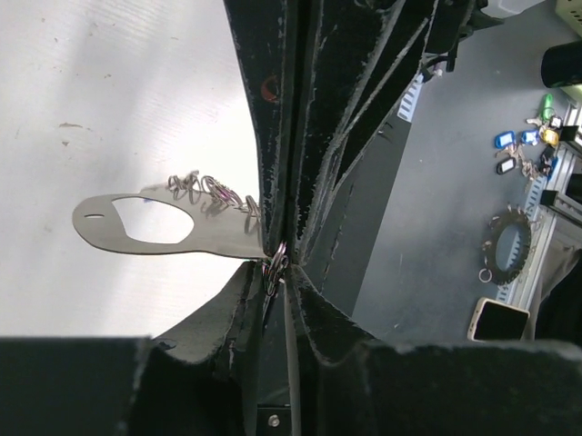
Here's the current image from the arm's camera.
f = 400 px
the surface at (x=280, y=327) depth from viewpoint:
49 cm
lens-to-surface at (x=21, y=241) distance:
33 cm
camera-to-surface at (x=256, y=278) distance:
12 cm
